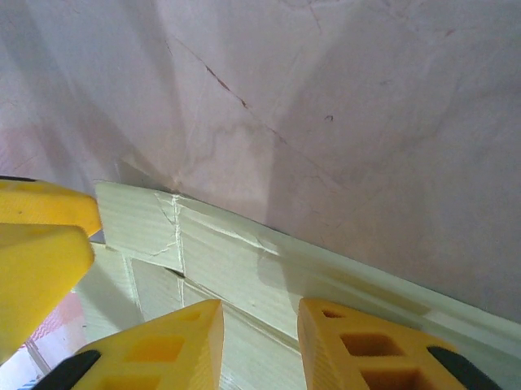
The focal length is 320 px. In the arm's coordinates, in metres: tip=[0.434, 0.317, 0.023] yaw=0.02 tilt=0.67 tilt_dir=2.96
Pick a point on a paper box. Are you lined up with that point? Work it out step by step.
Paper box: pixel (236, 256)
Where the gripper would land if lowered vertically: (277, 303)
Offset right in the image ≈ -0.016 m
Offset up in the image ≈ 0.012 m
Image right, in the arm's axes = (cos(yaw), sin(yaw)) = (cos(0.02), sin(0.02)) = (1.000, 0.020)
Image up, in the arm's axes = (-sin(yaw), cos(yaw)) = (-0.020, 1.000)
Move = offset right · image right + offset up · image up = -0.016 · (1.000, 0.020) + 0.012 · (-0.020, 1.000) = (-0.016, 0.012) m
Target = tip + move = (0.434, 0.317) + (-0.016, 0.012) = (0.418, 0.329) m
Length of the move = √((-0.016)² + 0.012²) = 0.02000 m
Lined up (within 0.02 m)? 0.02000 ≥ 0.02, so no
